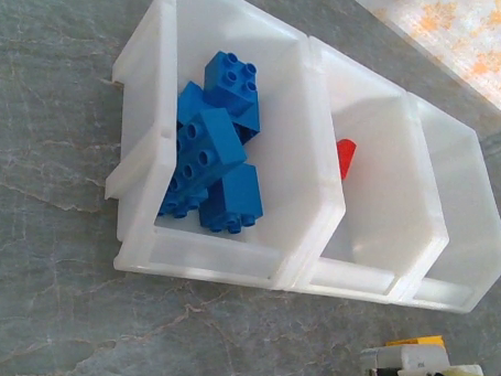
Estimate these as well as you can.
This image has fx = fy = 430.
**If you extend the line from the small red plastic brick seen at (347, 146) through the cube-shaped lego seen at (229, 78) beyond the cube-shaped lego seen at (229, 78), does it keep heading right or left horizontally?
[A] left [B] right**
A

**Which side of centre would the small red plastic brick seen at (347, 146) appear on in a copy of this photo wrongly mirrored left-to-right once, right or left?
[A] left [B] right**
A

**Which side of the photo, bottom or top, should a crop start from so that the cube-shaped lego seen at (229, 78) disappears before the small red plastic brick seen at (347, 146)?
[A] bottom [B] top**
B

